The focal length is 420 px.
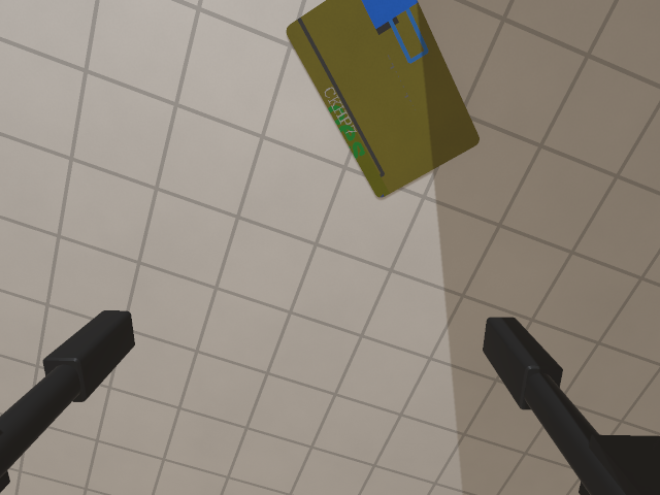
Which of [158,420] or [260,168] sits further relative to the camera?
[158,420]

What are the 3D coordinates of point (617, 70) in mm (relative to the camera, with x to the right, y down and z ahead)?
(126, -78, 185)

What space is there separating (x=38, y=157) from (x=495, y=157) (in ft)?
0.70

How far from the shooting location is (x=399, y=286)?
21.9 cm

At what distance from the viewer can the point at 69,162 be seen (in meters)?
0.20

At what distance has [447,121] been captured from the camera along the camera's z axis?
191mm

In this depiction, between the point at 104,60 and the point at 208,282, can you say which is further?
the point at 208,282

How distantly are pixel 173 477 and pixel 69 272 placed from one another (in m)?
0.14

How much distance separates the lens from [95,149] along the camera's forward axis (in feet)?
0.65

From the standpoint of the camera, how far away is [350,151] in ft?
0.65

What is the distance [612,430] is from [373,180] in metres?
0.21

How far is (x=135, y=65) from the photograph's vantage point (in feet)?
0.61

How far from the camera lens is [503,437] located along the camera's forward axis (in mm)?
251

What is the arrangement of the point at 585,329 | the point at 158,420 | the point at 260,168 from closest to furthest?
the point at 260,168 < the point at 585,329 < the point at 158,420

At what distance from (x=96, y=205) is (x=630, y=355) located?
0.29 m

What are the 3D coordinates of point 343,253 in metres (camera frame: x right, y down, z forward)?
(0.007, 0.003, 0.213)

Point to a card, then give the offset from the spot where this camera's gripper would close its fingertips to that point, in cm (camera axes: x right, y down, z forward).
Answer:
(385,87), offset (3.1, -9.6, 6.0)

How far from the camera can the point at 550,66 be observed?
0.605ft
